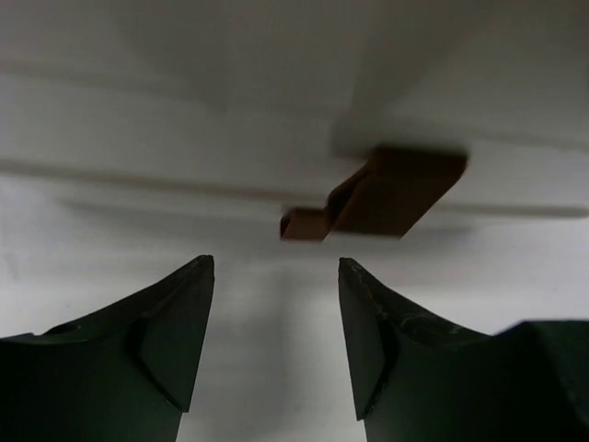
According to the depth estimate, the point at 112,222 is 0.189 m from the camera.
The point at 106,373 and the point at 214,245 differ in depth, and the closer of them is the point at 106,373.
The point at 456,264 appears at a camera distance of 0.226 m.
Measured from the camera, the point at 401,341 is 0.067 m away.
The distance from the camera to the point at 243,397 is 0.195 m.
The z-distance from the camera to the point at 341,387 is 0.206 m.
